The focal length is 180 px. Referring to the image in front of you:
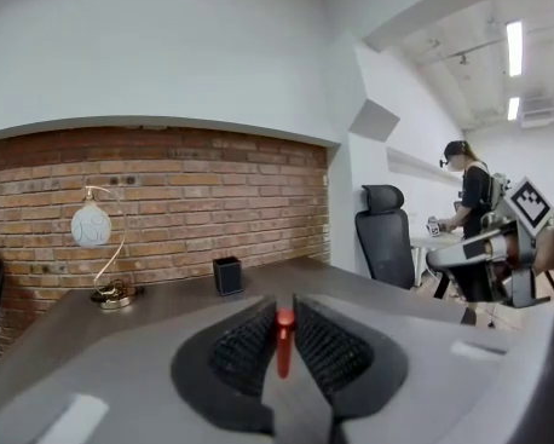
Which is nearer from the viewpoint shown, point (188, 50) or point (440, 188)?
point (188, 50)

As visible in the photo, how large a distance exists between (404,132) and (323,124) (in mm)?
1089

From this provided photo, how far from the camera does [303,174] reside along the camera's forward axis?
1025 mm

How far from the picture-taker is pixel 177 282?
0.709 metres

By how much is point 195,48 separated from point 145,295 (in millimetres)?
1037

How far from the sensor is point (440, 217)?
2424mm

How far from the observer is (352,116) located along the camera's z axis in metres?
0.872

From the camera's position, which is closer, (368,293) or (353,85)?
(368,293)

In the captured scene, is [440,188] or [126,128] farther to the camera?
[440,188]

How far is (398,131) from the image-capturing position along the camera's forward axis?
131.4 cm

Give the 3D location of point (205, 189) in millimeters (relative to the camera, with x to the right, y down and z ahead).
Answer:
(-323, -144, 775)

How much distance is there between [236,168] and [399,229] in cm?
98.6

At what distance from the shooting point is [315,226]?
1084 millimetres

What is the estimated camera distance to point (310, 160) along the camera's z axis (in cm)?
104.5

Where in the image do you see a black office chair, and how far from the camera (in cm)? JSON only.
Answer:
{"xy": [384, 240], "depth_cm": 88.2}

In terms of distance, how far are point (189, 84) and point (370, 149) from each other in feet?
3.479

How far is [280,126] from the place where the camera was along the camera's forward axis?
2.573 feet

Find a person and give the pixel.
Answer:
(477, 191)

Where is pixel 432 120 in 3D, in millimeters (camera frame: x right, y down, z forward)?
(2279, -1443, 1932)
